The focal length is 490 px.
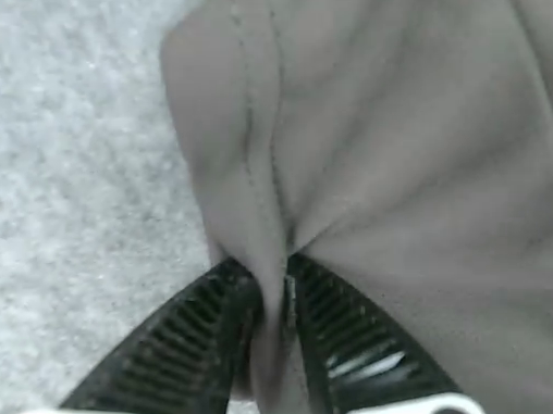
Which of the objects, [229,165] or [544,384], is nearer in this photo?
[229,165]

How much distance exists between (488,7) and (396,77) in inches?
0.77

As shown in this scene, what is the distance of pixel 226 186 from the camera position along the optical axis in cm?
10.7

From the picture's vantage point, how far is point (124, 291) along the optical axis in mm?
131

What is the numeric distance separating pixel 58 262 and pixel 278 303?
0.057 metres

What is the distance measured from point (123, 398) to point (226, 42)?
2.57 inches

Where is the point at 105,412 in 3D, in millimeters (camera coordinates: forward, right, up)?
(81, -27, -33)

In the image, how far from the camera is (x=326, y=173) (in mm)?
106

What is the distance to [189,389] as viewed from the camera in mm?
87

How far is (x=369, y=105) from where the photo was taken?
9.8cm

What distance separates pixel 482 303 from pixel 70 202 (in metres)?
0.101

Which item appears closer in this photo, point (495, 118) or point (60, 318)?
point (495, 118)

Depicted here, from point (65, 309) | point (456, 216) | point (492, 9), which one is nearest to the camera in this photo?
point (492, 9)

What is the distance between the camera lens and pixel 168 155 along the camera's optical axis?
0.358 ft

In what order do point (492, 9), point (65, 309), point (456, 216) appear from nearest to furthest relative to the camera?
point (492, 9)
point (456, 216)
point (65, 309)

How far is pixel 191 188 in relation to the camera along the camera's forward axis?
0.113m

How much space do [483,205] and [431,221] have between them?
1.1cm

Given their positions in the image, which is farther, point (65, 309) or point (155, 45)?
point (65, 309)

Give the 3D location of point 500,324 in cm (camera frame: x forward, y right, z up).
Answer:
(12.1, 5.5, -2.9)

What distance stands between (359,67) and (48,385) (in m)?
0.131

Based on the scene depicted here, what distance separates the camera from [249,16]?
90 millimetres

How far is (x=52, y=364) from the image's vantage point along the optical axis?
5.82 inches

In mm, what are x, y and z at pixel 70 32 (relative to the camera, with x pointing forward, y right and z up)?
(98, -40, 34)
